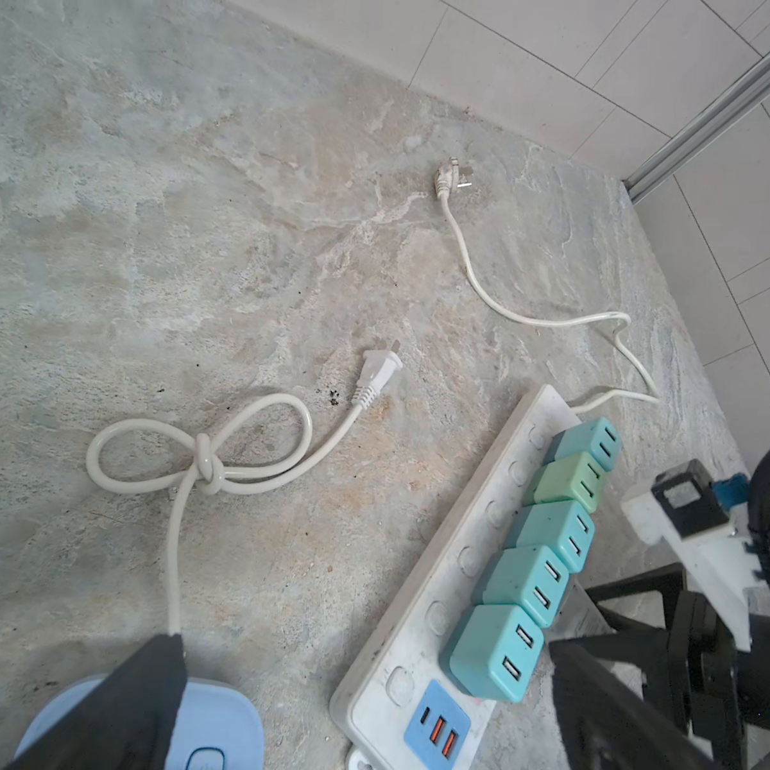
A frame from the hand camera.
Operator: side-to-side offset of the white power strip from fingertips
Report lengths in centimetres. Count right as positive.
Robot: +0.4
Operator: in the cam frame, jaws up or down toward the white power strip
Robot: down
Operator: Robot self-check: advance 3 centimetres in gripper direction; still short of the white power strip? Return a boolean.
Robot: true
